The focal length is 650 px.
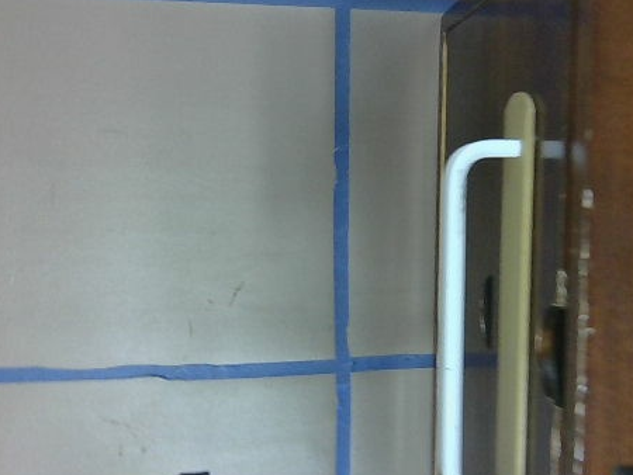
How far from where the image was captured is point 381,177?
434 millimetres

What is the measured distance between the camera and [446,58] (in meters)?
0.413

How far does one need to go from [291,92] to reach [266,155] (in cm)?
4.4

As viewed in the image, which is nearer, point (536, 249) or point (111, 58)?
point (536, 249)

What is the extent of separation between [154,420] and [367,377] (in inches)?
5.70

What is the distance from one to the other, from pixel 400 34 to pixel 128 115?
0.595 feet

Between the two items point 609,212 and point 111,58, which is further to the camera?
point 111,58

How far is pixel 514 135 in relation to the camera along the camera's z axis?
282mm

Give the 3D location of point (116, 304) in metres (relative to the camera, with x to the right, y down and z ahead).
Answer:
(-0.129, 0.043, 0.428)

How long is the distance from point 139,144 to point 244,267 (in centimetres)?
10.2

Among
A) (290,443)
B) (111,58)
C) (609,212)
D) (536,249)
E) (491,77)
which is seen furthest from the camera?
(290,443)

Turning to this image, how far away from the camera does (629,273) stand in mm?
229

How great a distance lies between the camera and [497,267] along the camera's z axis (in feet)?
0.996

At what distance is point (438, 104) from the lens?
1.411ft

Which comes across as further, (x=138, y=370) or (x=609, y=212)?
(x=138, y=370)

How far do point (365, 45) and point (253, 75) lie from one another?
0.075 m

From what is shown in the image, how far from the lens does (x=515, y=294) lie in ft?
0.913

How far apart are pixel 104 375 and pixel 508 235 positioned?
28.1 centimetres

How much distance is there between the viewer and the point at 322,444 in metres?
0.446

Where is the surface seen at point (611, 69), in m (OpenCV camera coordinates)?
(0.103, -0.059, 0.223)

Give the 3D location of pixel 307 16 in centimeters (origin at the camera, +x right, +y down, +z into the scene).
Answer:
(-0.6, -14.2, 42.2)

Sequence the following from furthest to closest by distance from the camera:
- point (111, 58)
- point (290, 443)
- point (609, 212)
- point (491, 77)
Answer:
point (290, 443) → point (111, 58) → point (491, 77) → point (609, 212)

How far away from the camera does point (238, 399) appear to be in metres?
0.439
